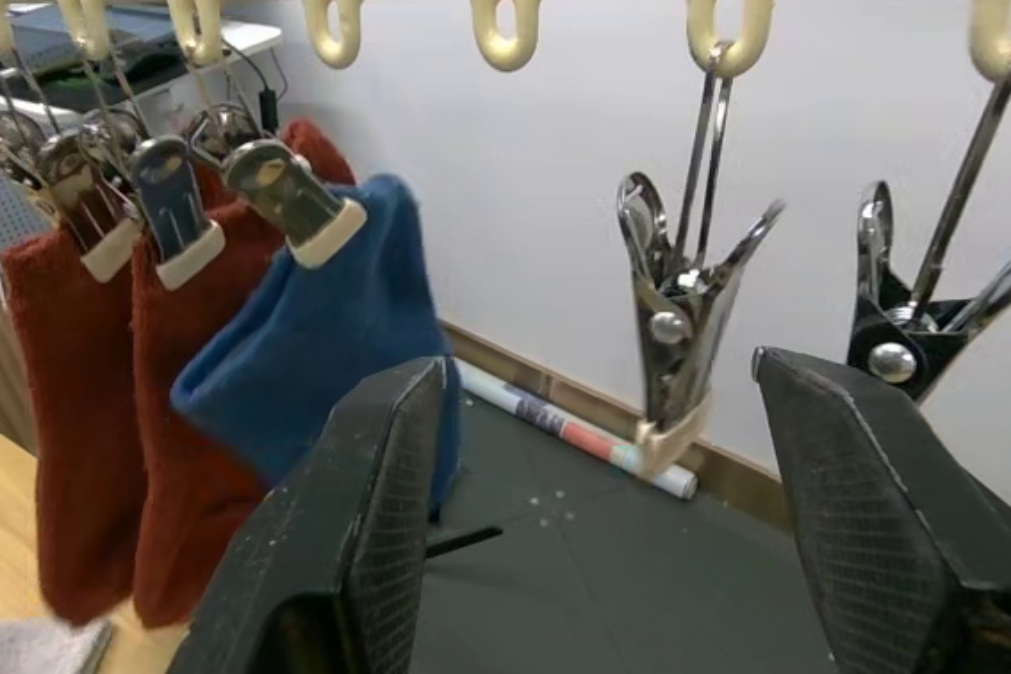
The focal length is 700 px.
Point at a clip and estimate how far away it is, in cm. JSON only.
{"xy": [189, 239], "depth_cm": 19.2}
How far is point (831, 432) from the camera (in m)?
0.081
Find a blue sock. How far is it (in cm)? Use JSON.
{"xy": [232, 384], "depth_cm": 19.3}
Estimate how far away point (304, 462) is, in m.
0.075
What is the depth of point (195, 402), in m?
0.193
